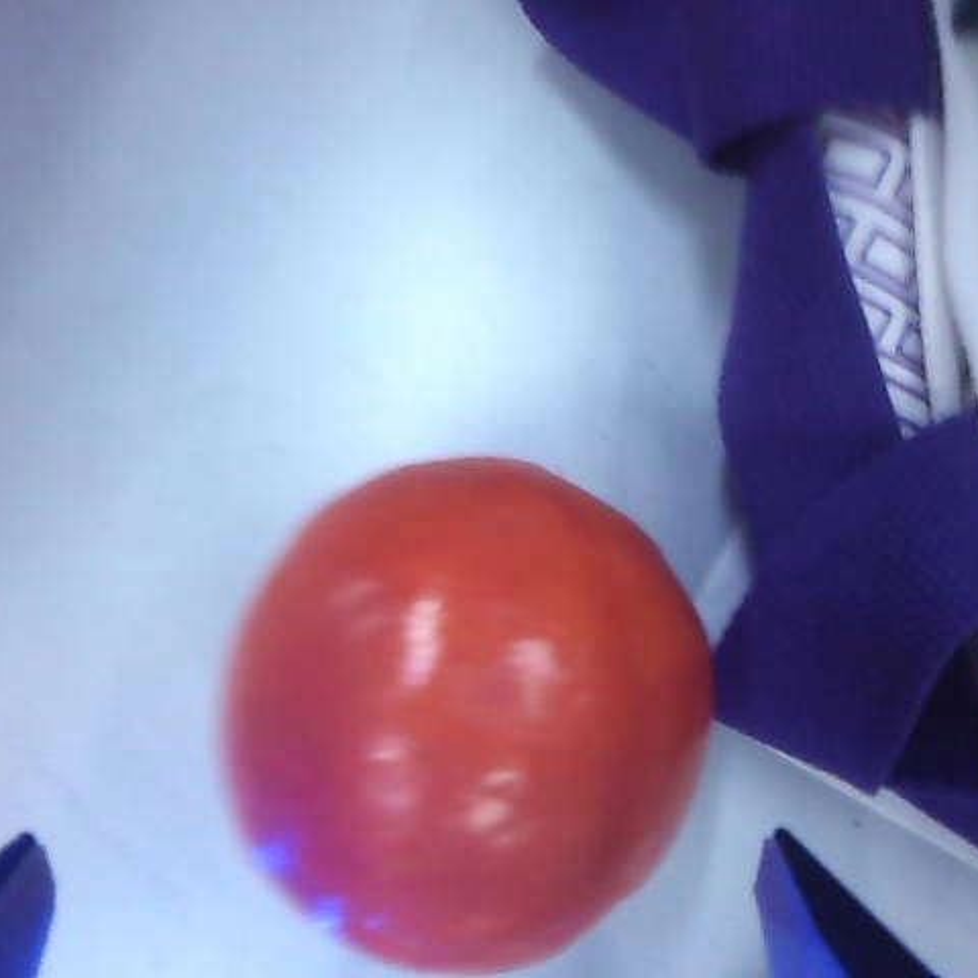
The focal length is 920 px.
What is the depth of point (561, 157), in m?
0.212
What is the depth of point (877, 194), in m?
0.150
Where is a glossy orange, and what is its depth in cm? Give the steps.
Pixel: (469, 691)
Endpoints: (332, 928), (599, 502)
Size in the image = √((599 - 332)² + (928 - 502)²) = 503 px
True size ≈ 7.2 cm
Depth = focal length · true size / size in the image = 920 · 7.2 / 503 = 13.2 cm
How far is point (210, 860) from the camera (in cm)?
18.9
